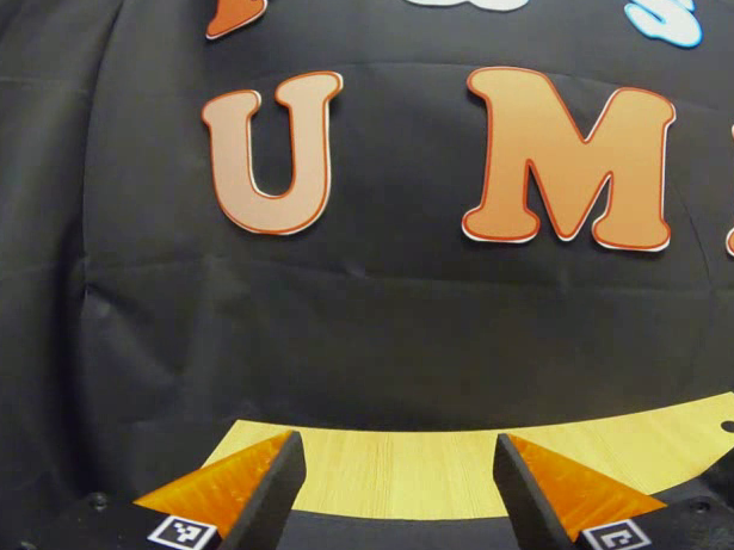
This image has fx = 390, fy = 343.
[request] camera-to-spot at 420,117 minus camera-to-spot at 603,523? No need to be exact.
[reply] roughly 445mm
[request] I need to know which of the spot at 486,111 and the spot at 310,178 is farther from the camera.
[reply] the spot at 310,178
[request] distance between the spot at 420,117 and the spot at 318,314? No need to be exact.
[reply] roughly 390mm
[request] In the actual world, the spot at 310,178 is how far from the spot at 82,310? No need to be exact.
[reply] roughly 572mm
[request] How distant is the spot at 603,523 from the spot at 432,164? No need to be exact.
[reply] roughly 526mm
